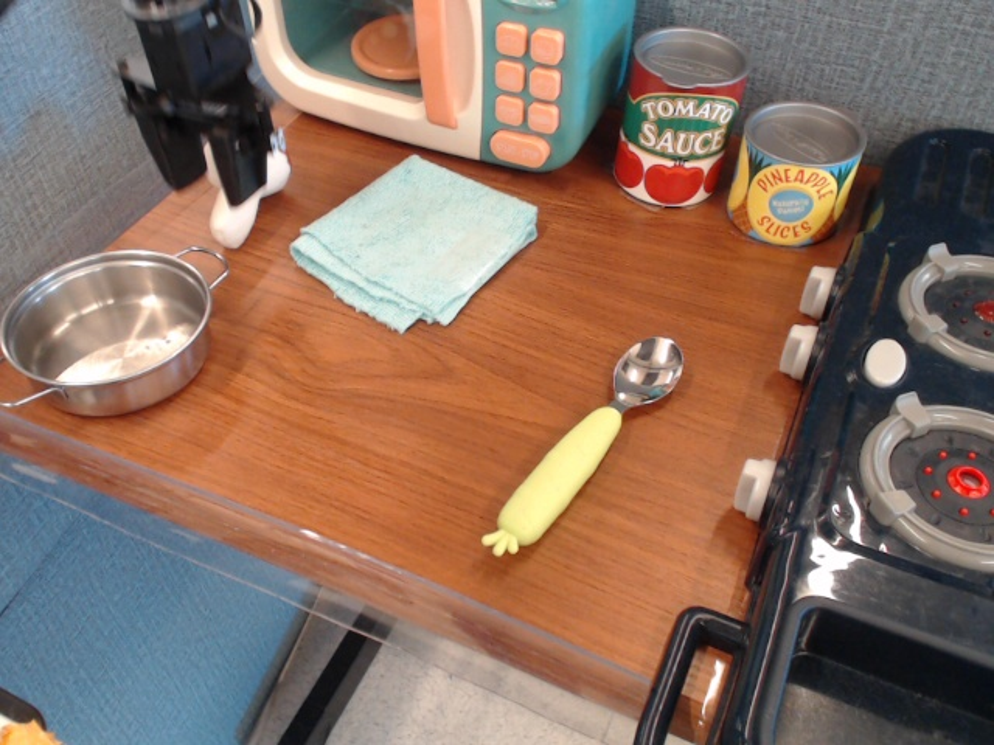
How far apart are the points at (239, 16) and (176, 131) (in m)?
0.074
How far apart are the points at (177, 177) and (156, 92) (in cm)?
5.4
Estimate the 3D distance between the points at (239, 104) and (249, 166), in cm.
3.4
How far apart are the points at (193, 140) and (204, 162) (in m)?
0.016
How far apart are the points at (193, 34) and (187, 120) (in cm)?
5.2
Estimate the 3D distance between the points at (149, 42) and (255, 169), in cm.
7.9
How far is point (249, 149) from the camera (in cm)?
48.1
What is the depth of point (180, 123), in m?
0.498
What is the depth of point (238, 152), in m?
0.477
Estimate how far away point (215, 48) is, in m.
0.469
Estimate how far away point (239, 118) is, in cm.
47.4
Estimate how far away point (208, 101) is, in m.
0.468
